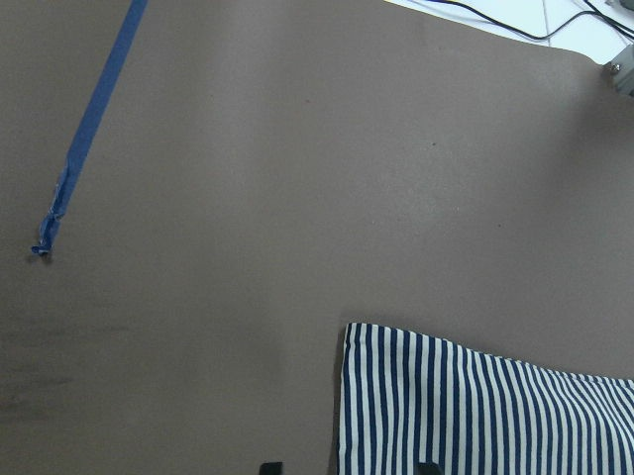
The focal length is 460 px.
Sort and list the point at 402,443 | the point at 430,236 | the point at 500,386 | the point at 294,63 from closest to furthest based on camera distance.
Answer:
the point at 402,443 < the point at 500,386 < the point at 430,236 < the point at 294,63

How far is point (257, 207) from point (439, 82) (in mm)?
174

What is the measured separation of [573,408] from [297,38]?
0.294 metres

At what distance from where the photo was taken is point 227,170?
272 mm

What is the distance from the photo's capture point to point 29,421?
20.2 centimetres

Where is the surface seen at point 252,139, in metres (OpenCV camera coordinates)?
(-0.040, -0.062, 0.284)

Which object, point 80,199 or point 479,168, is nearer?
point 80,199

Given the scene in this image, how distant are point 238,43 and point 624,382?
32.7 centimetres

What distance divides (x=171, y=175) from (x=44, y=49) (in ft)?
0.370

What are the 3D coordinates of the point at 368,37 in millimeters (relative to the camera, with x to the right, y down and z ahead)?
(37, -150, 341)

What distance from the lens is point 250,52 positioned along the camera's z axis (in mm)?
310

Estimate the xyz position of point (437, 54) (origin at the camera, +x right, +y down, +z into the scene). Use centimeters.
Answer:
(9.1, -14.1, 35.0)

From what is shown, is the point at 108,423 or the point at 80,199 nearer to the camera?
the point at 108,423

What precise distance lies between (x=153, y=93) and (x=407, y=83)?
17.4 centimetres

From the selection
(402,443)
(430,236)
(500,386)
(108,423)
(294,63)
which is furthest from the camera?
(294,63)

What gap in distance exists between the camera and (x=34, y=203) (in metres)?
0.239

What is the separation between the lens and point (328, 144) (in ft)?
0.969

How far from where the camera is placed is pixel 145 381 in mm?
219

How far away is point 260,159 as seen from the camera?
0.280m

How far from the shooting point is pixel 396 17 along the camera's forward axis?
35.6 cm

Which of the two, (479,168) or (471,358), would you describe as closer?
(471,358)

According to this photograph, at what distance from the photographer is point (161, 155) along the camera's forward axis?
10.47 inches

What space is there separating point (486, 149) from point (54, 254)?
277 mm
